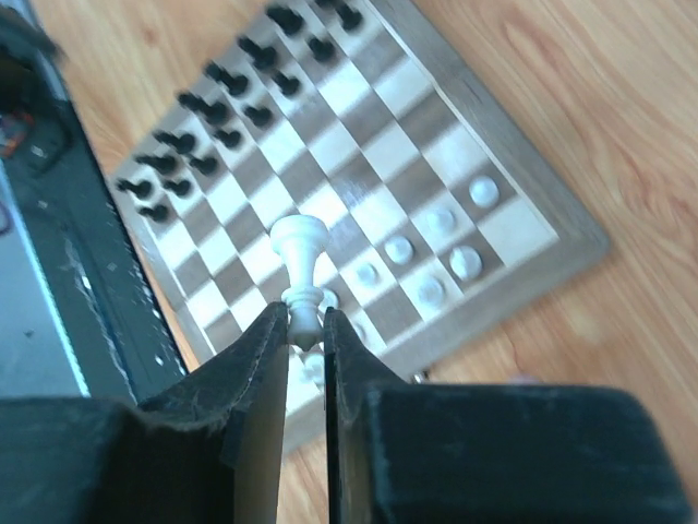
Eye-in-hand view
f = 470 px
- Distance of point [335, 176] from the lens?
- 0.329 m.
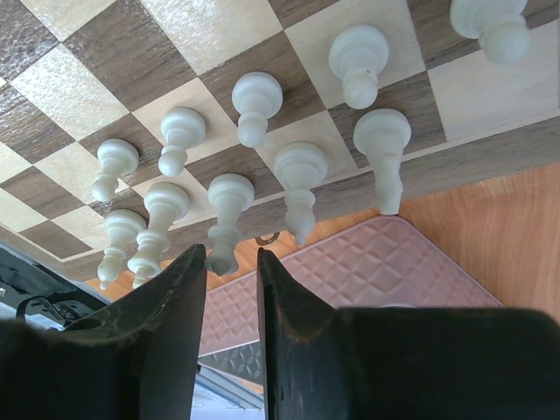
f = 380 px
- Distance of point [177, 333] from the lens?
- 0.089 m.
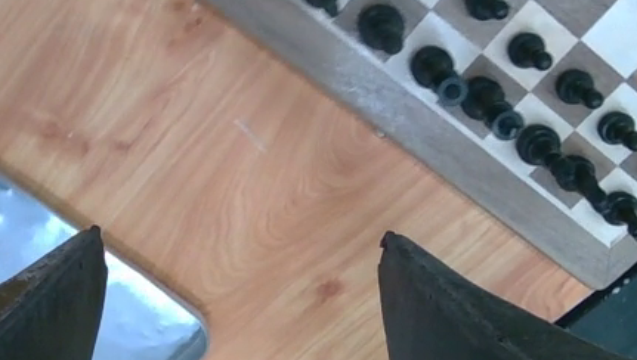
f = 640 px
- Distance of point [235, 126] from the lens?
- 0.322 m.
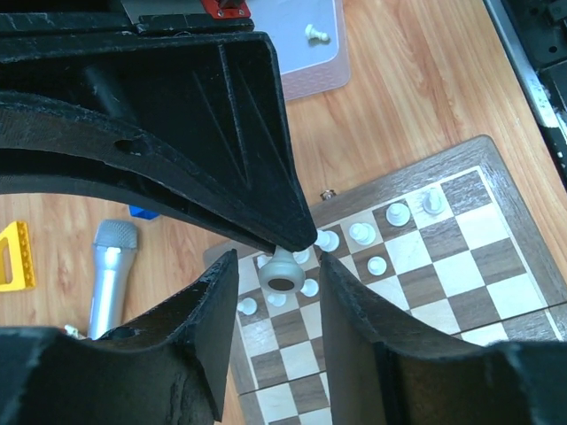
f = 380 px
- Distance of point [69, 263] from the lens?
- 0.492 m.
